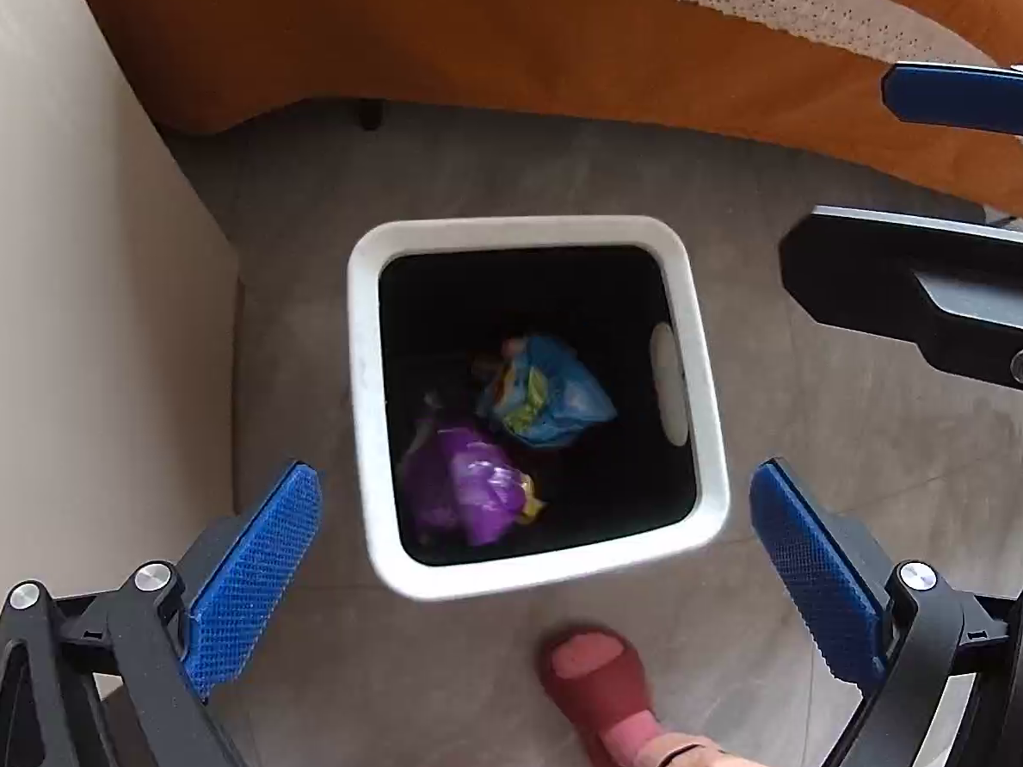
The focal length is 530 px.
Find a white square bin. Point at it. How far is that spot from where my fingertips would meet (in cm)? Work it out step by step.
Where the fingertips would meet: pixel (527, 461), depth: about 13.1 cm
White square bin: pixel (434, 293), depth: about 36.4 cm
Forward = object depth - fingertip depth = 36.4 - 13.1 = 23.3 cm
Right of the fingertips: about -6.5 cm
Down from the fingertips: about -5.6 cm
Total distance = sqrt(forward^2 + right^2 + down^2) = sqrt(23.3^2 + (-6.5)^2 + (-5.6)^2) = 24.8 cm
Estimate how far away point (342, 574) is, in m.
0.494
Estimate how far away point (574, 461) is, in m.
0.507
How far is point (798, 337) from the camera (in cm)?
68.5
